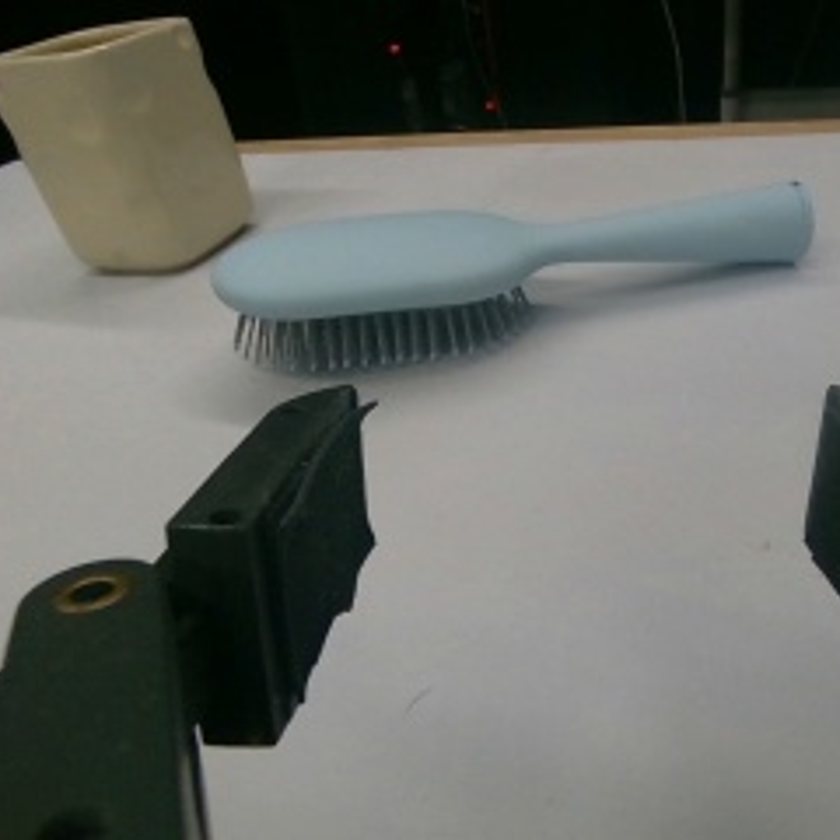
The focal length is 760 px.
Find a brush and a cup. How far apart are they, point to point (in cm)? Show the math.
Brush: pixel (362, 292), depth ≈ 25.4 cm
Cup: pixel (103, 96), depth ≈ 33.6 cm
Gap in the image plane ≈ 16.8 cm
Depth gap = 33.6 − 25.4 = 8.2 cm
Distance = √(gap in the image plane² + depth gap²) = √(16.8² + 8.2²) = 18.7 cm
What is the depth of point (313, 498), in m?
0.081
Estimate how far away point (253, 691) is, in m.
0.073
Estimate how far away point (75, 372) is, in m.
0.316
